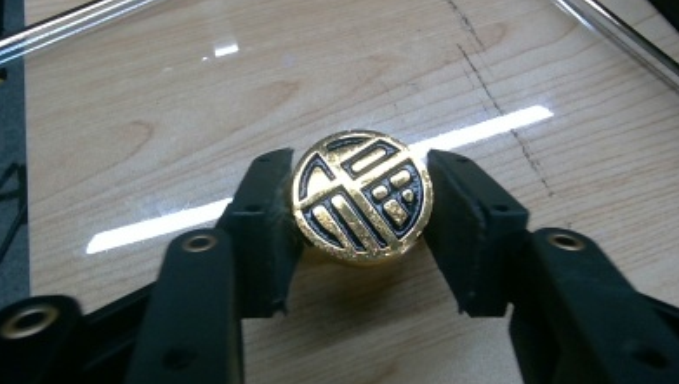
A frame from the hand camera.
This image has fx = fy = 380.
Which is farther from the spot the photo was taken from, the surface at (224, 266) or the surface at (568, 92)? The surface at (568, 92)
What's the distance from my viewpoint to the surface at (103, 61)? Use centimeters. 13.6 centimetres
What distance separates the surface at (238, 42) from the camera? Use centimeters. 14.0 centimetres
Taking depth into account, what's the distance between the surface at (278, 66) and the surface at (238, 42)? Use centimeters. 2.0 centimetres
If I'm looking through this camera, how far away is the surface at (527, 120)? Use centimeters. 12.8 centimetres
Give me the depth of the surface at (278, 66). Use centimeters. 13.6 centimetres
